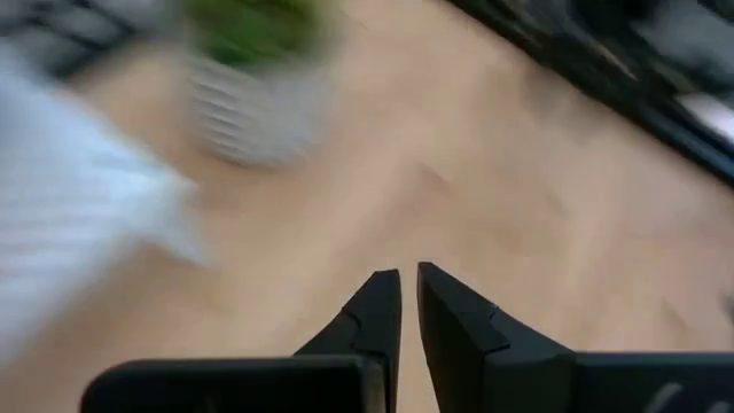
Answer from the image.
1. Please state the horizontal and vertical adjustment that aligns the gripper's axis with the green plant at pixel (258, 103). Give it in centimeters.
Move 9.2 cm to the left and 3.6 cm up.
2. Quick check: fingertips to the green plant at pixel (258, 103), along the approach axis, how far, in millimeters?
The green plant at pixel (258, 103): 185 mm.
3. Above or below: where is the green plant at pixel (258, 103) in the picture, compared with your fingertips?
In the picture, the green plant at pixel (258, 103) is above the fingertips.
